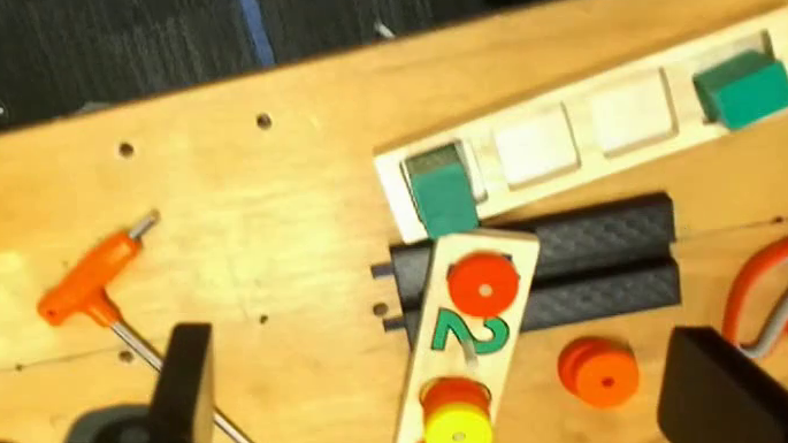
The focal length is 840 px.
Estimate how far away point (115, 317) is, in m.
0.50
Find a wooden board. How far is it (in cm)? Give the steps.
Position in the image: (619, 119)
Opposite edges: (580, 81), (613, 173)
Span in the image = sqrt((613 - 580)^2 + (173 - 81)^2) = 98 px
Actual span: about 5.2 cm
Distance from the camera = focal length * actual span / span in the image = 840 * 5.2 / 98 = 44.6 cm
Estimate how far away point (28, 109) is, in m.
1.41
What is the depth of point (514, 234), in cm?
45.2
